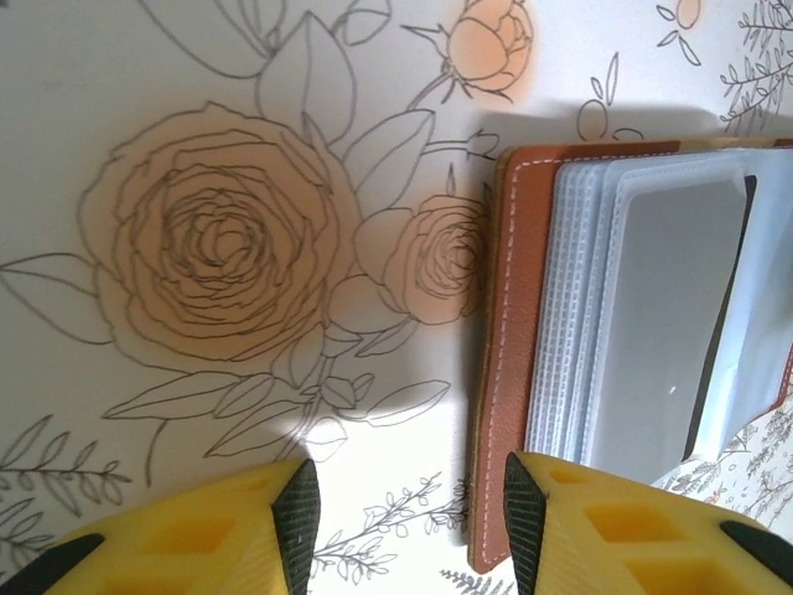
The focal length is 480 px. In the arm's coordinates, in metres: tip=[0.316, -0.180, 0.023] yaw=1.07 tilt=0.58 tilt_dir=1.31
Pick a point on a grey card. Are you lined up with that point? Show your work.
Grey card: pixel (675, 310)
Spot straight below the gripper: (384, 449)
Error right in the picture ≈ 0.072 m
Error up in the picture ≈ 0.021 m
Picture right, in the arm's axes = (cos(yaw), sin(yaw)) = (cos(1.07), sin(1.07)) = (0.480, 0.877)
Picture up, in the arm's axes = (-sin(yaw), cos(yaw)) = (-0.877, 0.480)
Move = error right * picture right + error up * picture up = 0.072 * (0.480, 0.877) + 0.021 * (-0.877, 0.480) = (0.016, 0.073) m
New position = tip + move = (0.316, -0.180) + (0.016, 0.073) = (0.332, -0.107) m
Distance to move = sqrt(0.016^2 + 0.073^2) = 0.075 m
Lined up (within 0.02 m)? 0.075 >= 0.02, so no
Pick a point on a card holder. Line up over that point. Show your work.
Card holder: pixel (495, 372)
Spot straight below the gripper: (384, 449)
Error right in the picture ≈ 0.023 m
Error up in the picture ≈ 0.015 m
Picture right, in the arm's axes = (cos(yaw), sin(yaw)) = (cos(1.07), sin(1.07)) = (0.480, 0.877)
Picture up, in the arm's axes = (-sin(yaw), cos(yaw)) = (-0.877, 0.480)
Move = error right * picture right + error up * picture up = 0.023 * (0.480, 0.877) + 0.015 * (-0.877, 0.480) = (-0.002, 0.027) m
New position = tip + move = (0.316, -0.180) + (-0.002, 0.027) = (0.314, -0.153) m
Distance to move = sqrt((-0.002)^2 + 0.027^2) = 0.027 m
Lined up before moving (within 0.02 m)? 0.027 >= 0.02, so no
